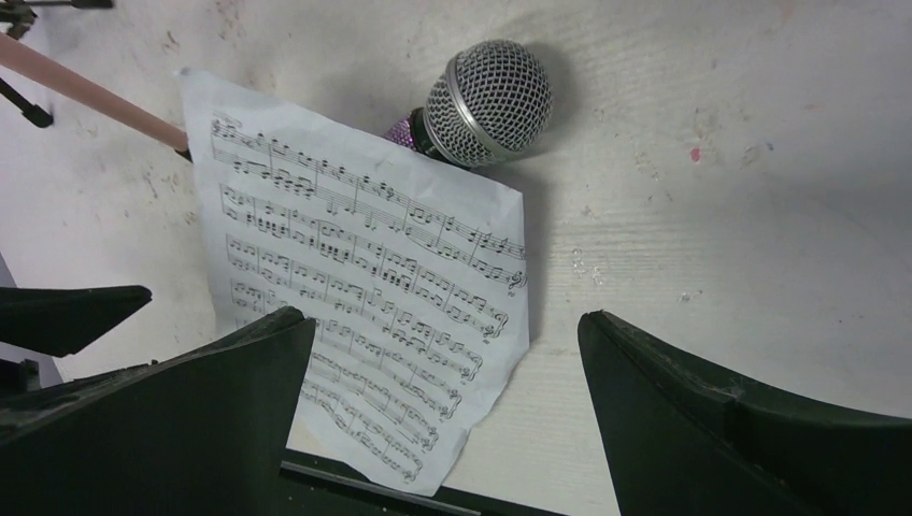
**Question:** The microphone within 4.3 centimetres of the fingers' ends? Return a boolean.
**Answer:** False

**Question:** The sheet-music page within 27 centimetres of the fingers' ends? Return a boolean.
**Answer:** True

